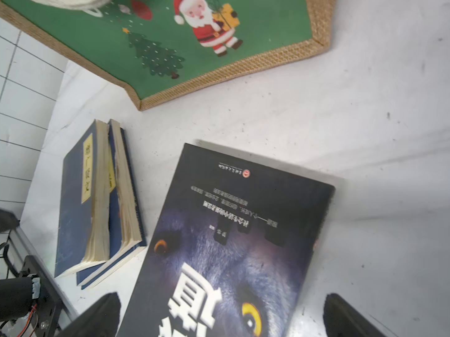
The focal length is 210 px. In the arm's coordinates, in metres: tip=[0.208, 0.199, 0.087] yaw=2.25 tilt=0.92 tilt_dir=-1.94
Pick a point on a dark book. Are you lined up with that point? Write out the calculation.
Dark book: at (213, 300)
Where the gripper would land if it went straight down: (271, 286)
Error right in the image ≈ -0.050 m
Error up in the image ≈ -0.014 m
Image right, in the arm's axes = (cos(yaw), sin(yaw)) = (cos(2.25), sin(2.25)) = (-0.628, 0.778)
Image up, in the arm's axes = (-sin(yaw), cos(yaw)) = (-0.778, -0.628)
Move = error right × image right + error up × image up = -0.050 × (-0.628, 0.778) + (-0.014) × (-0.778, -0.628) = (0.042, -0.030) m
New position = tip + move = (0.208, 0.199) + (0.042, -0.030) = (0.250, 0.169) m
Length of the move = √(0.042² + (-0.030)²) = 0.052 m
Lined up (within 0.02 m)? 0.052 ≥ 0.02, so no
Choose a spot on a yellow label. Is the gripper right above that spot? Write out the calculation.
Yellow label: at (87, 145)
Where the gripper would land if it went straight down: (271, 286)
Error right in the image ≈ -0.255 m
Error up in the image ≈ 0.160 m
Image right, in the arm's axes = (cos(yaw), sin(yaw)) = (cos(2.25), sin(2.25)) = (-0.628, 0.778)
Image up, in the arm's axes = (-sin(yaw), cos(yaw)) = (-0.778, -0.628)
Move = error right × image right + error up × image up = -0.255 × (-0.628, 0.778) + 0.160 × (-0.778, -0.628) = (0.036, -0.299) m
New position = tip + move = (0.208, 0.199) + (0.036, -0.299) = (0.244, -0.100) m
Length of the move = √(0.036² + (-0.299)²) = 0.301 m
Lined up (within 0.02 m)? 0.301 ≥ 0.02, so no
